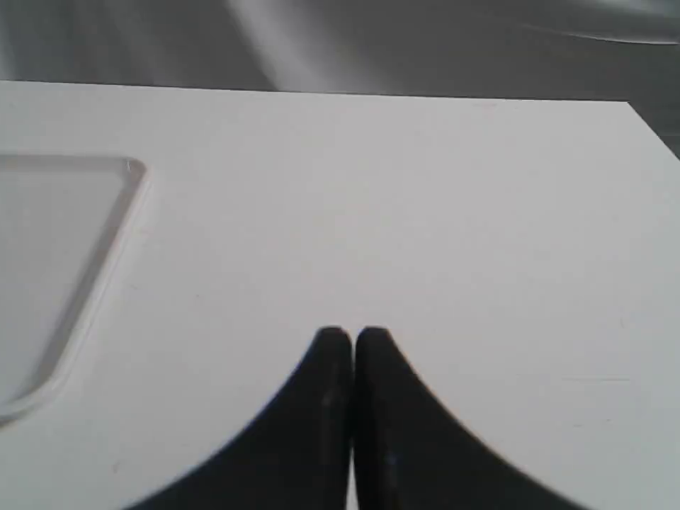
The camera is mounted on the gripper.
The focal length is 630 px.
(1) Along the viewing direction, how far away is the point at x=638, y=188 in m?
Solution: Roughly 0.567 m.
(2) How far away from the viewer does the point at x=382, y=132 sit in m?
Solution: Roughly 0.626 m.
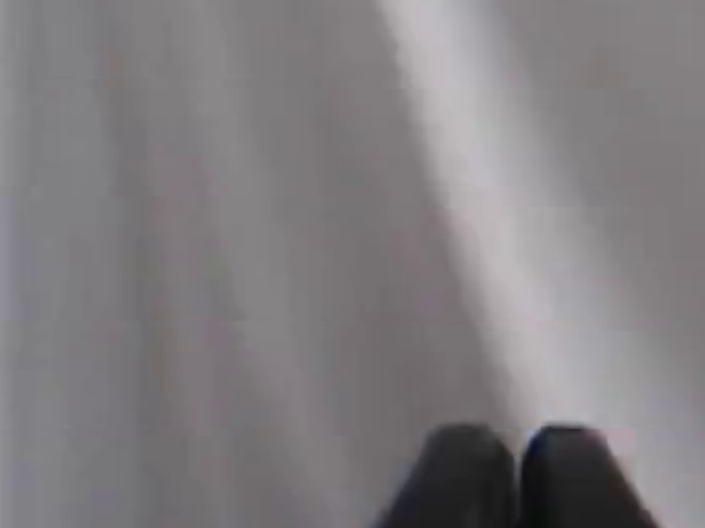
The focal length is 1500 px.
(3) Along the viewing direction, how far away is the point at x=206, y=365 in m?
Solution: Roughly 1.083 m.
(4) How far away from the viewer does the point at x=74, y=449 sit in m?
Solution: Roughly 1.131 m.
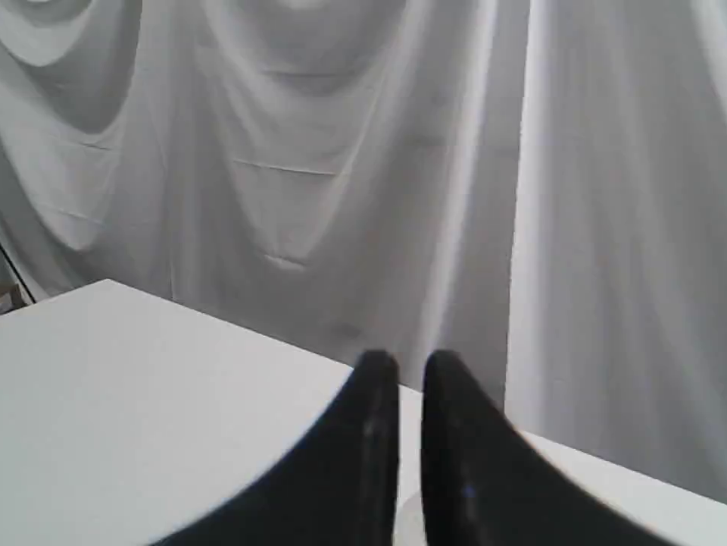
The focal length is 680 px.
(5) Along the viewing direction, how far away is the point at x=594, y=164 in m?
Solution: Roughly 0.940 m.
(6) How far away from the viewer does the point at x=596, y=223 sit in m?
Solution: Roughly 0.958 m.
